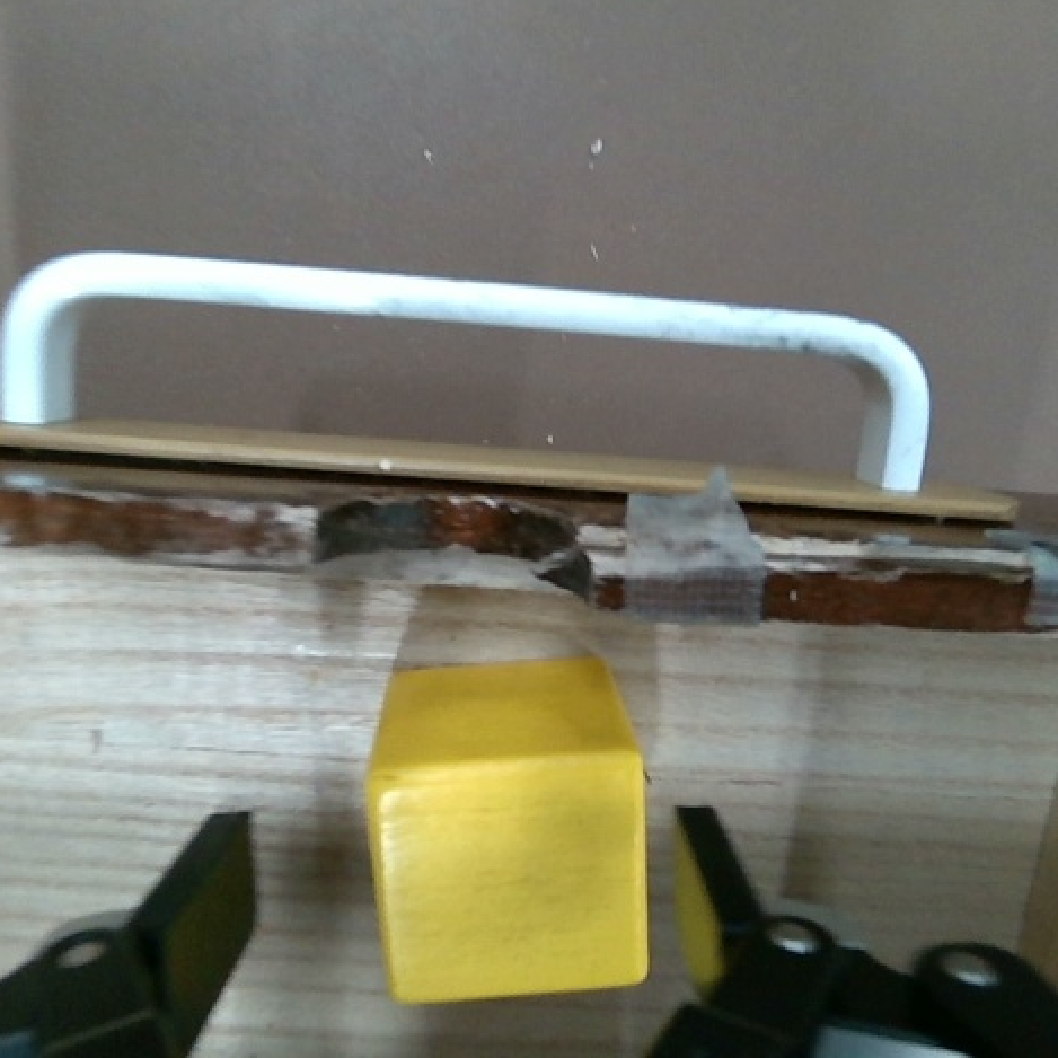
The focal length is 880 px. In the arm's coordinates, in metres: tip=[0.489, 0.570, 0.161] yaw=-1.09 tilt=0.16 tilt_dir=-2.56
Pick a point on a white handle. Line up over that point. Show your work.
White handle: at (43, 312)
Going straight down, the gripper lands at: (464, 837)
Error right in the image ~ -0.069 m
Error up in the image ~ 0.096 m
Image right, in the arm's axes = (cos(yaw), sin(yaw)) = (cos(-1.09), sin(-1.09)) = (0.462, -0.887)
Image up, in the arm's axes = (-sin(yaw), cos(yaw)) = (0.887, 0.462)
Move = error right * image right + error up * image up = -0.069 * (0.462, -0.887) + 0.096 * (0.887, 0.462) = (0.053, 0.106) m
Goal = tip + move = (0.489, 0.570) + (0.053, 0.106) = (0.542, 0.676) m
Length of the move = sqrt(0.053**2 + 0.106**2) = 0.119 m
Lined up to begin with (within 0.02 m)? 0.119 >= 0.02, so no
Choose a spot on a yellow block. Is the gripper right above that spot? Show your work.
Yellow block: at (504, 777)
Going straight down, the gripper lands at: (464, 837)
Error right in the image ~ 0.008 m
Error up in the image ~ 0.023 m
Image right, in the arm's axes = (cos(yaw), sin(yaw)) = (cos(-1.09), sin(-1.09)) = (0.462, -0.887)
Image up, in the arm's axes = (-sin(yaw), cos(yaw)) = (0.887, 0.462)
Move = error right * image right + error up * image up = 0.008 * (0.462, -0.887) + 0.023 * (0.887, 0.462) = (0.024, 0.004) m
Goal = tip + move = (0.489, 0.570) + (0.024, 0.004) = (0.513, 0.574) m
Length of the move = sqrt(0.024**2 + 0.004**2) = 0.024 m
Lined up (within 0.02 m)? 0.024 >= 0.02, so no
